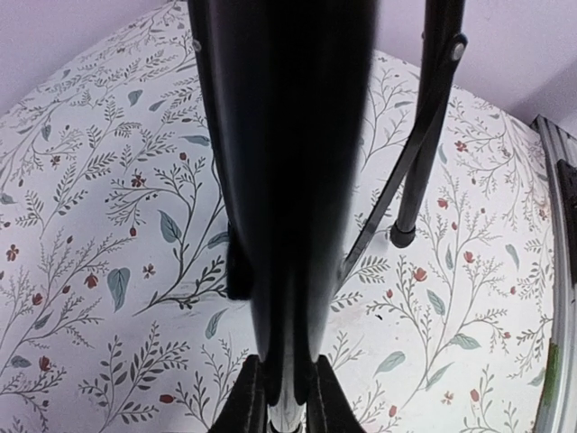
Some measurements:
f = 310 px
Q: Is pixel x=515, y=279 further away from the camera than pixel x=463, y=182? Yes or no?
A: no
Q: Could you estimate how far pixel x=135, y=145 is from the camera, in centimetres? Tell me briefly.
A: Looks like 27.3 centimetres.
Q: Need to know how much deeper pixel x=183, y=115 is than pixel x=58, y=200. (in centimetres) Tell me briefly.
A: By about 6.5 centimetres.
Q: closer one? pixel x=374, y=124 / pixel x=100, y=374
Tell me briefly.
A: Pixel x=100, y=374, it seems.
